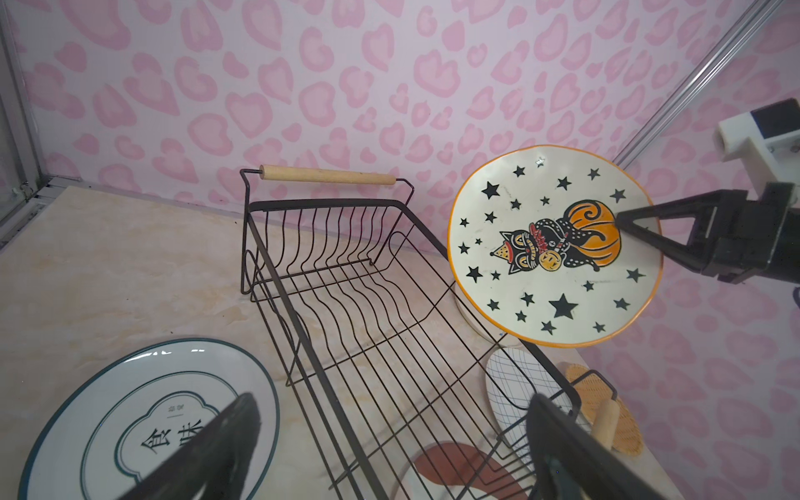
Panning which way, right or left, would be a mistake if you want the round cream starred plate near (556, 276) centred in the shot? left
Should someone behind the camera, looking the same way, grab the round cream starred plate near (556, 276) with their left or right hand to avoid reaching across their body? right
Using clock directions with 12 straight ahead, is the round white black-rimmed plate near (143, 407) nearer 9 o'clock or 3 o'clock for someone in front of the camera facing it? 3 o'clock
